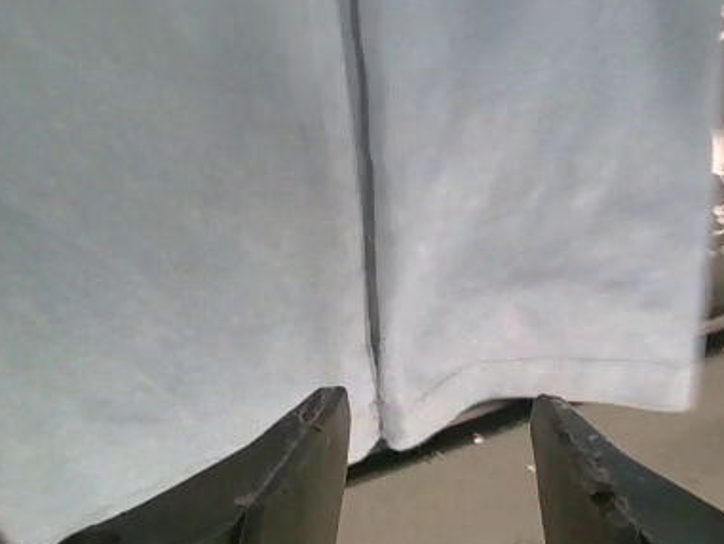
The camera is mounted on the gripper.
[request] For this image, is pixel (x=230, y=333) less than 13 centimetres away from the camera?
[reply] nope
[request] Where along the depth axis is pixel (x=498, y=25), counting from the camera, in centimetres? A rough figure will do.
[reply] The depth is 20 centimetres.
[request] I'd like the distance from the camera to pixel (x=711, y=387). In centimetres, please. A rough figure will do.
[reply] Somewhere near 28 centimetres.
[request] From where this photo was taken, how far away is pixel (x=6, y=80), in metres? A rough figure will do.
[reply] Somewhere near 0.18 metres.
